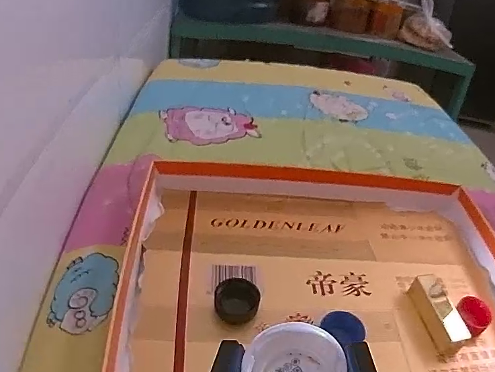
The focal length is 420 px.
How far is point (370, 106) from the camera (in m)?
0.613
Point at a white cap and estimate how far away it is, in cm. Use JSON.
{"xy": [291, 366], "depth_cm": 12.0}
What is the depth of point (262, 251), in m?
0.318
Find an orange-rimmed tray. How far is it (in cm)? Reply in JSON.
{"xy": [322, 241], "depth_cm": 34.2}
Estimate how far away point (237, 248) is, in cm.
31.6
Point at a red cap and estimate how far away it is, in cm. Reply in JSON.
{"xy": [474, 311], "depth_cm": 29.8}
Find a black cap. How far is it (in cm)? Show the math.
Pixel: (236, 296)
Edges: (214, 301), (259, 301)
Size in pixels = 259 - 214 = 45 px
Actual size: about 3.0 cm
Distance = focal length * actual size / size in pixels = 420 * 3.0 / 45 = 28.0 cm
